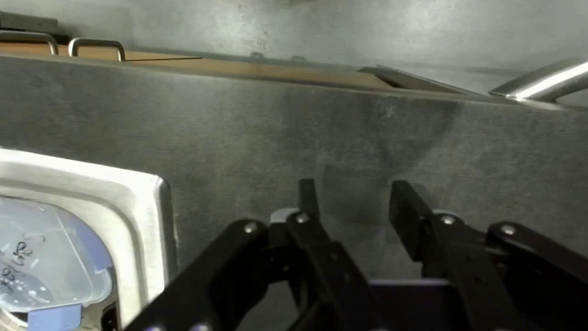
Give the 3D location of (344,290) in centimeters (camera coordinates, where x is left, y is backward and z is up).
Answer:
(-1.2, -8.2, -3.0)

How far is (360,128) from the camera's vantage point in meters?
0.176

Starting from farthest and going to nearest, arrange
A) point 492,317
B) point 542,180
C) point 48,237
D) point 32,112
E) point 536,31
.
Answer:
point 536,31
point 48,237
point 32,112
point 542,180
point 492,317

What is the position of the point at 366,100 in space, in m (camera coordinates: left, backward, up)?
(-0.036, -0.171, 0.033)

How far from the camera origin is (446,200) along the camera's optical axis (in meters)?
0.182

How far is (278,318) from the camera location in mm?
225

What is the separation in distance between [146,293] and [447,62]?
92.5 centimetres

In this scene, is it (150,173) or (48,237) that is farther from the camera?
(48,237)

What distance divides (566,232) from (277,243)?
0.162m

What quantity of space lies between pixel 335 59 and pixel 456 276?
0.917 metres

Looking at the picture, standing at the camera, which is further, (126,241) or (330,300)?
(126,241)

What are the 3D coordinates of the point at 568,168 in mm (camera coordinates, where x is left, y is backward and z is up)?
(-137, -168, -2)

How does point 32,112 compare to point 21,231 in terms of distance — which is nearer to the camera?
point 32,112

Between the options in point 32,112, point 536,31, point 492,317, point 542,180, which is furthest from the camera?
point 536,31

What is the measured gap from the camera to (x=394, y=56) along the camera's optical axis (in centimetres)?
92.2

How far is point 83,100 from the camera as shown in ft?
0.635

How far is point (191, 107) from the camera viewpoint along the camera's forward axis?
186 mm

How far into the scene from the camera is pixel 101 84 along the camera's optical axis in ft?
0.619

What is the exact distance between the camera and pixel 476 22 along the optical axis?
0.875m

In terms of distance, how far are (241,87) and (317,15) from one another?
2.724ft

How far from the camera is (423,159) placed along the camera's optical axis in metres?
0.176

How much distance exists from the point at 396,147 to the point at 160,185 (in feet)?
0.453

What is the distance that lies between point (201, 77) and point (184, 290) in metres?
0.123
